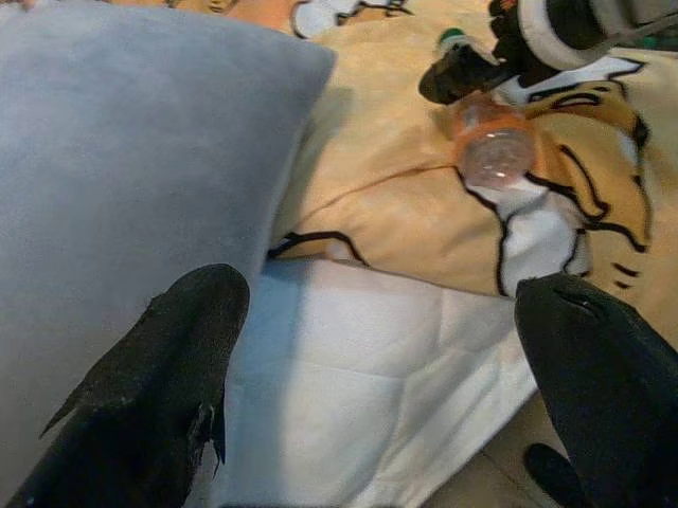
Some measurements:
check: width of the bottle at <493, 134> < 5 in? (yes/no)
yes
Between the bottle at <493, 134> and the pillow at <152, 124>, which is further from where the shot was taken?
bottle
